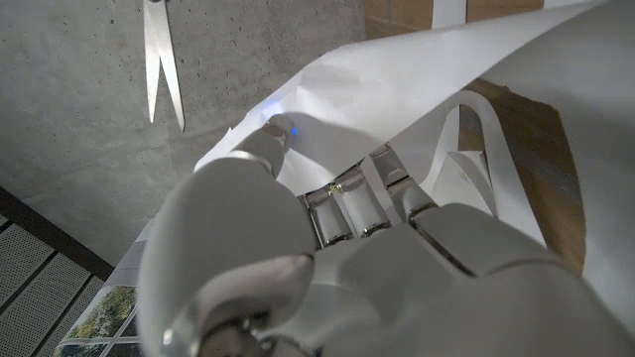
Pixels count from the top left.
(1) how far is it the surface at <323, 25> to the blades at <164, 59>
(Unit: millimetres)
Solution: 649
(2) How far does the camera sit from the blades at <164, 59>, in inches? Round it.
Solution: 6
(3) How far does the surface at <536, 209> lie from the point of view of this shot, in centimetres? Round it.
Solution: 23
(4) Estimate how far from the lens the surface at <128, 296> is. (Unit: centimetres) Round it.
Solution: 52
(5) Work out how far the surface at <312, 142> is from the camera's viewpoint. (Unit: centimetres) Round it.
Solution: 13
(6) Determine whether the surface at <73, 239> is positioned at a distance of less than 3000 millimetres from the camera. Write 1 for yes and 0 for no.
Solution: 1
